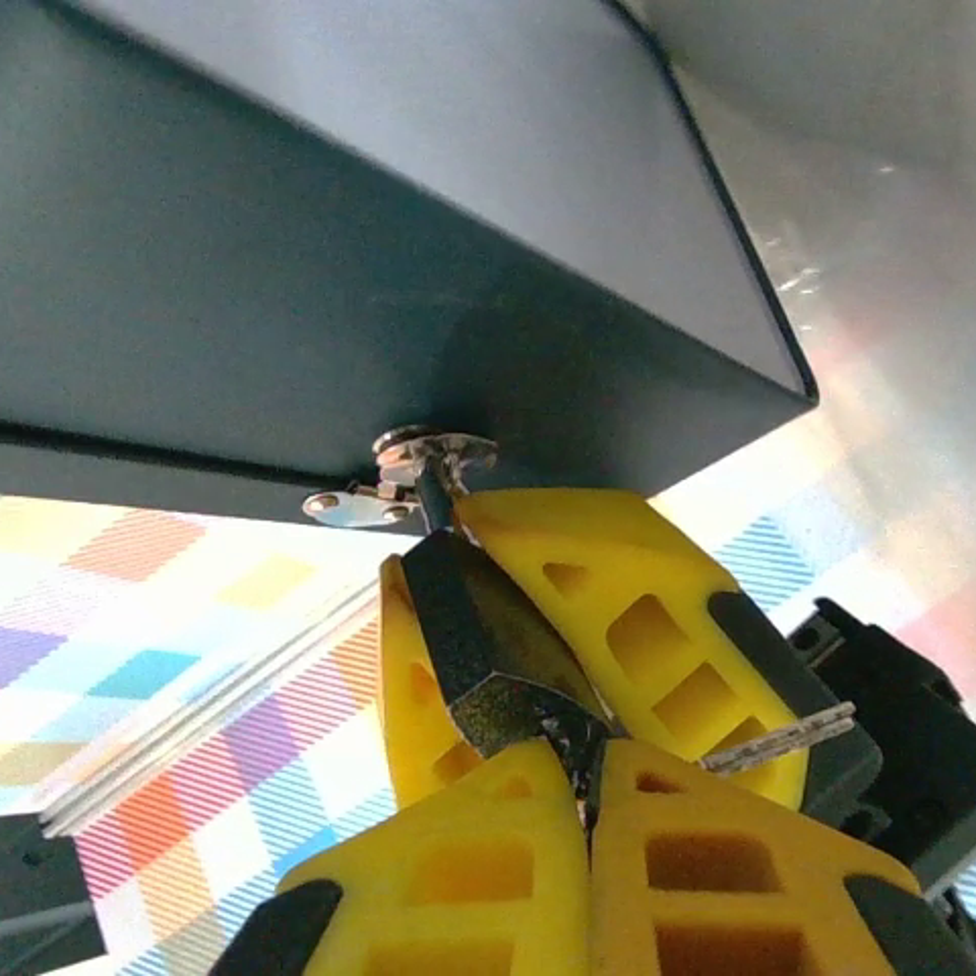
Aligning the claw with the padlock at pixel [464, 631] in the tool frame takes 0.015m left and 0.016m up.
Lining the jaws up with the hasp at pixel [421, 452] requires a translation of 0.026m left and 0.021m up.
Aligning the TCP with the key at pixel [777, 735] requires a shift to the right.
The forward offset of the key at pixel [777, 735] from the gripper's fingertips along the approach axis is 0.019m.
